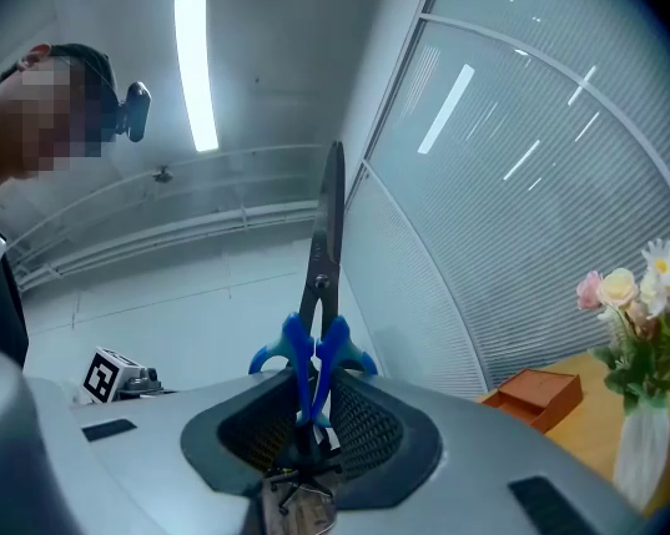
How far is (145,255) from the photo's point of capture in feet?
6.004

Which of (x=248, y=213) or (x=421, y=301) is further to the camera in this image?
(x=248, y=213)

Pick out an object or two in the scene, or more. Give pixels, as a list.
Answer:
- container [533, 394]
- scissors [315, 334]

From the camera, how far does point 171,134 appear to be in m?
1.265

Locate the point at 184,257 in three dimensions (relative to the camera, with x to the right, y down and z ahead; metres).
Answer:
(-1.910, -0.148, 1.961)

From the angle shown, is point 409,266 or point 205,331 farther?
point 205,331

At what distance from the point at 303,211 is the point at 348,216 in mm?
628

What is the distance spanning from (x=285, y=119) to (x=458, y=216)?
1957 mm

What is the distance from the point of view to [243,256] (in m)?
2.155

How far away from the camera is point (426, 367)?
1219 millimetres

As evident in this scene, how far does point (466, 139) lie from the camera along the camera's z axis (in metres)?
0.695

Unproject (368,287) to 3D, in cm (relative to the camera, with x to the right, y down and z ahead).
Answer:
(31.6, 18.5, 175.2)

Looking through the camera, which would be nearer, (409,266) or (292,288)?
(409,266)

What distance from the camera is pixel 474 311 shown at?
2.824 feet

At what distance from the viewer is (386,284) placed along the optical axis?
4.976 feet

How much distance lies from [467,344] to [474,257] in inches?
18.96

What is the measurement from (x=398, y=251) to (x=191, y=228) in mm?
2039

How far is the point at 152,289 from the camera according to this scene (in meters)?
1.683
